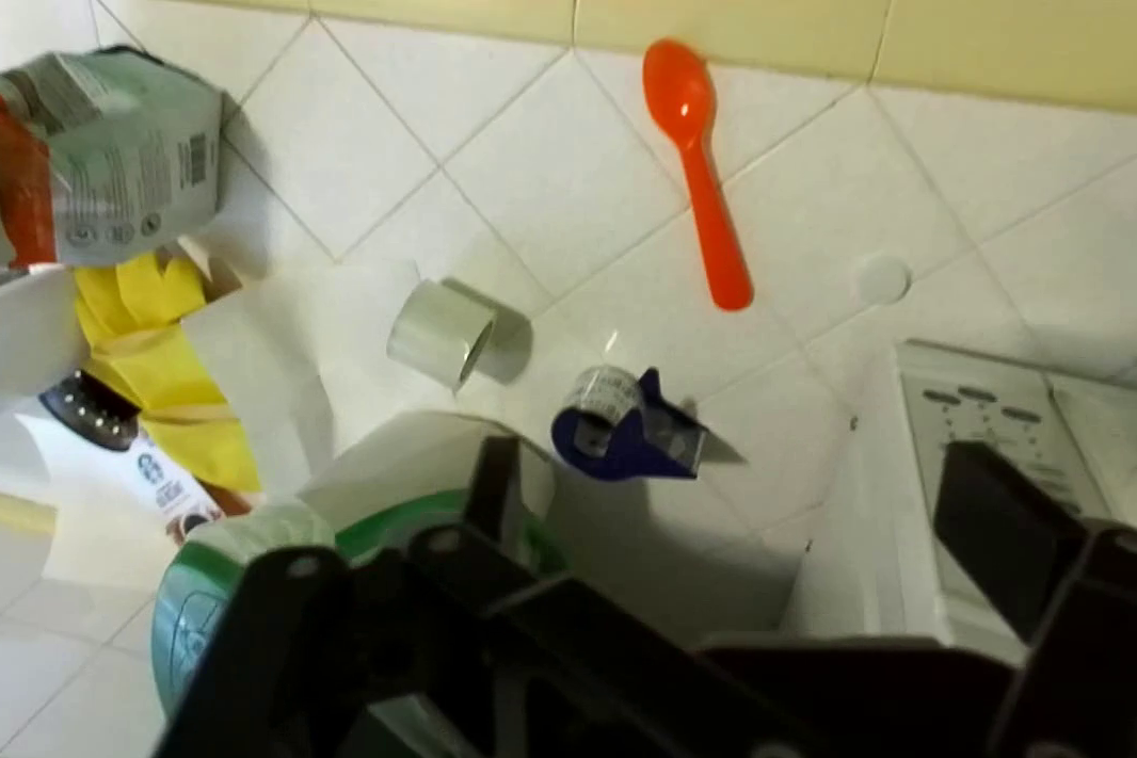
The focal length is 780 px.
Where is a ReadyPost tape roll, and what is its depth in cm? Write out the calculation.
Location: (443, 326)
Edge pixels: (400, 313), (480, 353)
Size in pixels = √((480 − 400)² + (353 − 313)²) = 89 px
Actual size ≈ 5.4 cm
Distance from the camera = focal length × actual size / size in pixels = 780 × 5.4 / 89 = 47.3 cm
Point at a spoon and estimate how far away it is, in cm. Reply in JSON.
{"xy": [681, 97], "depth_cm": 41.6}
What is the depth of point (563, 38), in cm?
41.9
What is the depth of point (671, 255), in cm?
46.5
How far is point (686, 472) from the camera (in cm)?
47.2
